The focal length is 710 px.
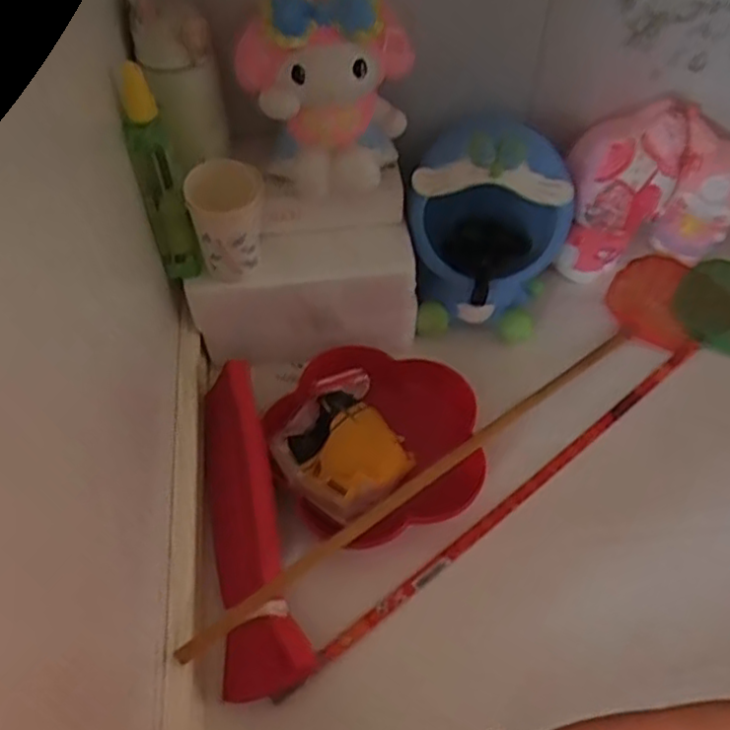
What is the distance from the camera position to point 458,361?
2.587ft

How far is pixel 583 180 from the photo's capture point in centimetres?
73.6

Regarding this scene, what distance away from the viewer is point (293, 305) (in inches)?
26.68

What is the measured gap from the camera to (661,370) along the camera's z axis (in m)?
0.771

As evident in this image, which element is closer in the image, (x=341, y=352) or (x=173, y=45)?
(x=173, y=45)

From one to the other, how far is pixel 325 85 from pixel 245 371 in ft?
0.899

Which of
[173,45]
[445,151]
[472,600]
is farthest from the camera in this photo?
[445,151]

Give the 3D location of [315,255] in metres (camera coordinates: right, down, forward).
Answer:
(-0.051, -0.112, 0.721)

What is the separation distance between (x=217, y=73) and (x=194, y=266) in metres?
0.177

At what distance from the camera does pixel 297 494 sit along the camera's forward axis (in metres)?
0.647

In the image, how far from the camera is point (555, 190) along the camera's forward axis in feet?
2.288

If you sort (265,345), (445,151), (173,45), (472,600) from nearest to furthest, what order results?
(173,45), (472,600), (265,345), (445,151)

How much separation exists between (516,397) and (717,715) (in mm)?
451

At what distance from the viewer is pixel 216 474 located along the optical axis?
0.666 m

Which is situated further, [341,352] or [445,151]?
[445,151]

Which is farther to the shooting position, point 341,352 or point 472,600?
point 341,352

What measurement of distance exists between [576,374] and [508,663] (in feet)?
0.989

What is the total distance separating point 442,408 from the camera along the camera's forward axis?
2.342 feet

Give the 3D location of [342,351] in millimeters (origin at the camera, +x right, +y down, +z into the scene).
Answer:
(-23, -14, 734)

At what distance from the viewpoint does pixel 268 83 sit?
617mm

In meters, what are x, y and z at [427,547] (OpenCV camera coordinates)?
(0.062, 0.180, 0.697)

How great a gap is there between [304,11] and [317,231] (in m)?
0.203

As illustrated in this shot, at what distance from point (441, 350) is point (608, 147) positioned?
0.875ft
